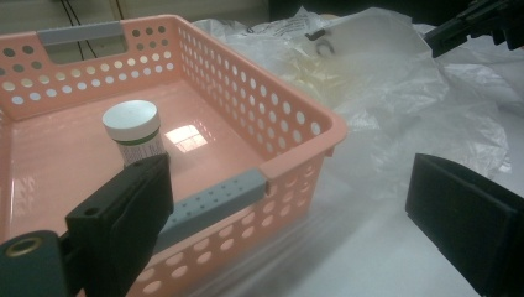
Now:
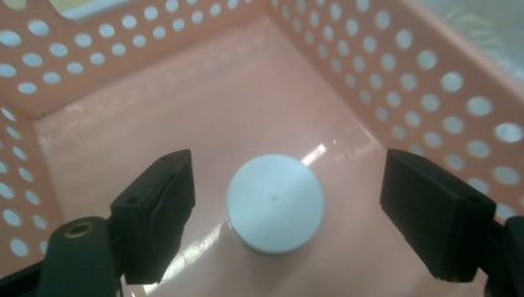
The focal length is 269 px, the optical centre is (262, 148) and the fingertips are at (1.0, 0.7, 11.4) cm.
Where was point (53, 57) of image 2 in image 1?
[40, 83]
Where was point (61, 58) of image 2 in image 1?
[44, 85]
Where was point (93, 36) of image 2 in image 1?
[67, 75]
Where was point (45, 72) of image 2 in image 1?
[31, 92]
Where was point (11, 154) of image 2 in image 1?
out of view
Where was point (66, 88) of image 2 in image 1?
[41, 105]
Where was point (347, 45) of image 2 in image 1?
[221, 87]
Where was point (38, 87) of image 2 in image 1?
[24, 101]
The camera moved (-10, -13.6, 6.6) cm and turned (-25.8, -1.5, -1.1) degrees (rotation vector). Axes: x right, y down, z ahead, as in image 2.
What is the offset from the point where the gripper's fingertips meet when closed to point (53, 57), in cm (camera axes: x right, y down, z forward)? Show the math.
Same point in image 1: (40, 83)
Lens distortion: small
Corrected for the turn = (40, 83) rotated by (25.8, 1.5, 1.1) degrees = (0, -75)
Disparity in y = -75 - 57 = -132 px
Pixels from centre = -75 - 148 = -223 px
Depth = (focal length × move down - pixels from centre × move ahead) / disparity = (269 × (-13.6) - (-223) × 6.6) / (-132) = (-3658.4 - (-1471.8)) / (-132) = -2186.6 / (-132) = 16.6 cm
Right of the camera = (x - centre x) × depth / focal length = (53 - 262) × 16.6 / 269 = -12.9 cm
Down from the camera = (y - centre y) × depth / focal length = (57 - 148) × 16.6 / 269 = -5.6 cm
Offset = (right, down, depth) - fingertips = (-12.9, -5.6, 16.6) - (1.0, 0.7, 11.4) = (-13.9, -6.3, 5.2) cm
Would closing now pinch that exact spot? no
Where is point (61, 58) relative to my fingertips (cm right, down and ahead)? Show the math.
Same point in image 1: (44, 85)
Lens distortion: small
Corrected for the turn = (44, 85) rotated by (25.8, 1.5, 1.1) degrees = (5, -72)
Disparity in y = -72 - 58 = -130 px
Pixels from centre = -72 - 148 = -220 px
Depth = (focal length × move down - pixels from centre × move ahead) / disparity = (269 × (-13.6) - (-220) × 6.6) / (-130) = (-3658.4 - (-1452)) / (-130) = -2206.4 / (-130) = 17.0 cm
Right of the camera ≈ -12.9 cm
Down from the camera ≈ -5.7 cm
Offset = (right, down, depth) - fingertips = (-12.9, -5.7, 17.0) - (1.0, 0.7, 11.4) = (-13.9, -6.4, 5.6) cm
Would closing now pinch that exact spot? no
